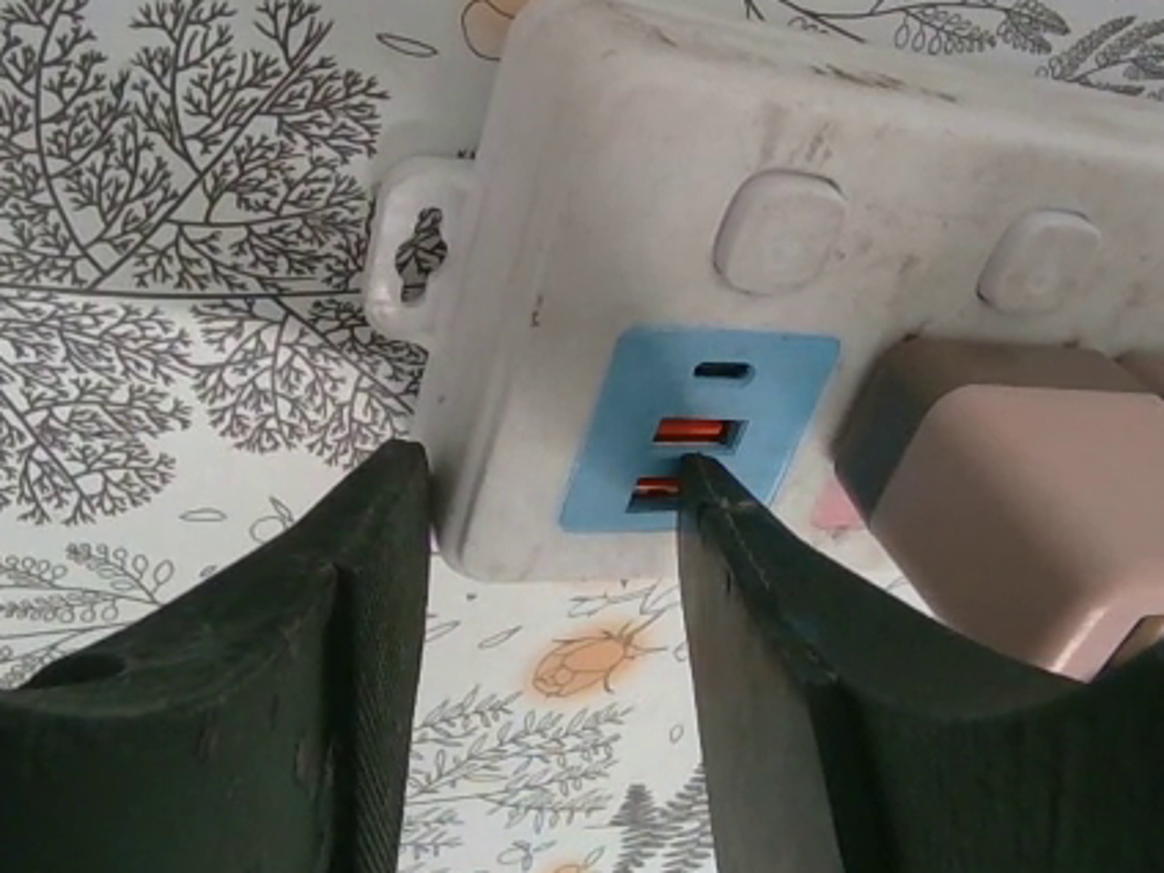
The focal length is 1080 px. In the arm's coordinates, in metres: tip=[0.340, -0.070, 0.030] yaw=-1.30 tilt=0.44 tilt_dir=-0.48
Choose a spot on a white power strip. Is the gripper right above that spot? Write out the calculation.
White power strip: at (682, 168)
Going straight down, the gripper lands at: (550, 469)
Error right in the picture ≈ 0.013 m
Error up in the picture ≈ 0.047 m
Picture right, in the arm's axes = (cos(yaw), sin(yaw)) = (cos(-1.30), sin(-1.30)) = (0.267, -0.964)
Picture up, in the arm's axes = (-sin(yaw), cos(yaw)) = (0.964, 0.267)
Move = error right × picture right + error up × picture up = 0.013 × (0.267, -0.964) + 0.047 × (0.964, 0.267) = (0.049, 0.000) m
New position = tip + move = (0.340, -0.070) + (0.049, 0.000) = (0.389, -0.070) m
Length of the move = √(0.049² + 0.000²) = 0.049 m
Lined up (within 0.02 m)? 0.049 ≥ 0.02, so no
